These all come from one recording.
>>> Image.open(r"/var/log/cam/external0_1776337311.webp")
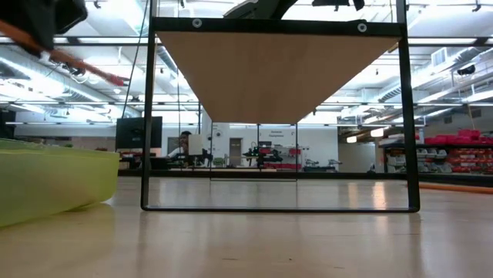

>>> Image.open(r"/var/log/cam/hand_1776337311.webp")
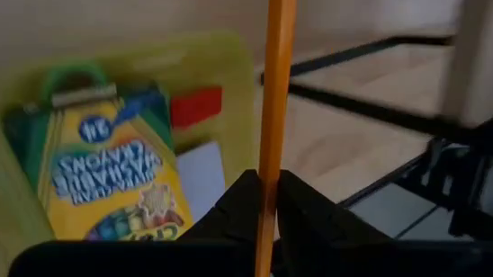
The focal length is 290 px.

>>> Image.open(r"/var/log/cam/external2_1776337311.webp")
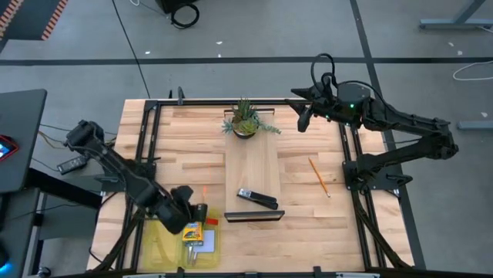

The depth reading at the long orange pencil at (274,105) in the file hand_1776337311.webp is 8.6 centimetres.
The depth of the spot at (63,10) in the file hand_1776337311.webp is 15.5 centimetres.
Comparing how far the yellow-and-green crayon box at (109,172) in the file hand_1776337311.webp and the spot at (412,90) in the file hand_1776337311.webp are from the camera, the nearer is the yellow-and-green crayon box at (109,172) in the file hand_1776337311.webp.
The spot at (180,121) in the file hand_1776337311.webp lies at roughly 19.2 centimetres from the camera.
